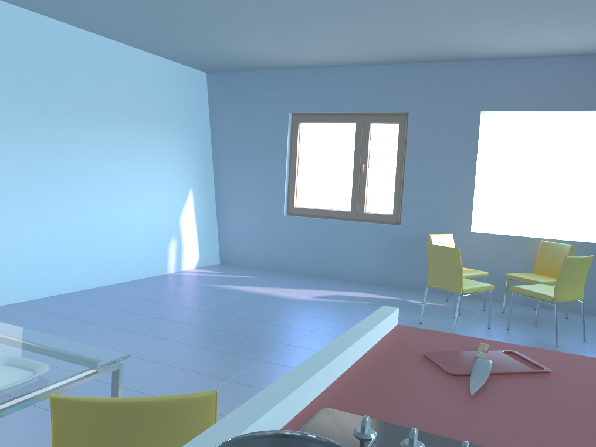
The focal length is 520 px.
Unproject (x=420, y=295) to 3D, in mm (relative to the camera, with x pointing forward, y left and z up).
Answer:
(5566, -1309, -775)

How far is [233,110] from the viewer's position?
670 centimetres

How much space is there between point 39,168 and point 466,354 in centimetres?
424

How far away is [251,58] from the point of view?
5865mm

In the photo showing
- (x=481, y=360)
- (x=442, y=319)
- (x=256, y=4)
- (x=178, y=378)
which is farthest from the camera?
(x=442, y=319)

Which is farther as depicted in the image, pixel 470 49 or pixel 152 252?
pixel 152 252

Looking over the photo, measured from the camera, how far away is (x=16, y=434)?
2268mm

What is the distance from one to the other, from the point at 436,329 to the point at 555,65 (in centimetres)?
292

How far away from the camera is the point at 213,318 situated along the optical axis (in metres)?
4.27

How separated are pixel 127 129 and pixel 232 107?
5.32 ft

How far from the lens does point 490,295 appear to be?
436 cm

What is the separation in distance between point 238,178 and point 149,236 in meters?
1.51

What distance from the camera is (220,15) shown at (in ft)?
14.3

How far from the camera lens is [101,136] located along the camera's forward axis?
5169mm

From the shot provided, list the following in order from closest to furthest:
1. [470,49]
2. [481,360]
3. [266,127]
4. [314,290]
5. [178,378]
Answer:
[481,360] < [178,378] < [470,49] < [314,290] < [266,127]

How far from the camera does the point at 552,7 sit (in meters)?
3.75

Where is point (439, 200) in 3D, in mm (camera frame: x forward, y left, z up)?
(5653, -1534, 252)

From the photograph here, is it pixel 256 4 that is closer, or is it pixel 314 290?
pixel 256 4

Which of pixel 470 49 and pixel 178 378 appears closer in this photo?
pixel 178 378

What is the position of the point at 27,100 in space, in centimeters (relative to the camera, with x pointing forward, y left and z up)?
(444, 231, 105)

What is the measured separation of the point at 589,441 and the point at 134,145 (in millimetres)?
5329

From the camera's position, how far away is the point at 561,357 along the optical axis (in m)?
1.34

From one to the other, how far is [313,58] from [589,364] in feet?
16.3
